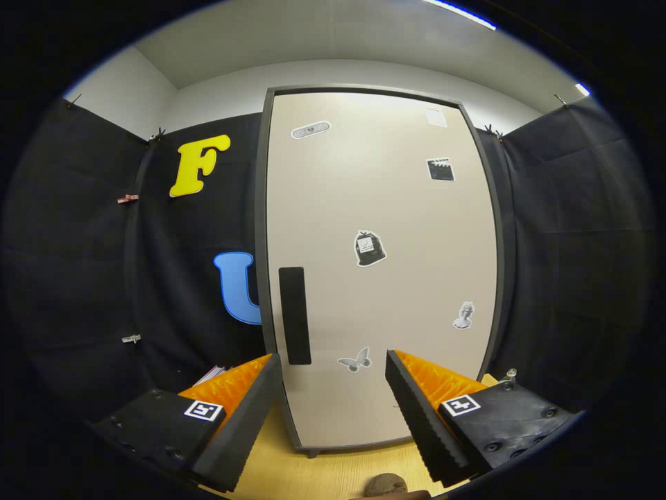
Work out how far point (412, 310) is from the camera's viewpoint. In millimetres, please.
Roughly 285 millimetres from the viewpoint.

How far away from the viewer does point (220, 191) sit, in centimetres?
Somewhere near 76.8 centimetres.

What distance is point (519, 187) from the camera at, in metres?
It's roughly 0.784 metres from the lens.

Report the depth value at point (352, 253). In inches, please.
It's 11.2 inches away.

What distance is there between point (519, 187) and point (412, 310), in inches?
Straight line: 41.0 inches.

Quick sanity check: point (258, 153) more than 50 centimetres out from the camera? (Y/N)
N

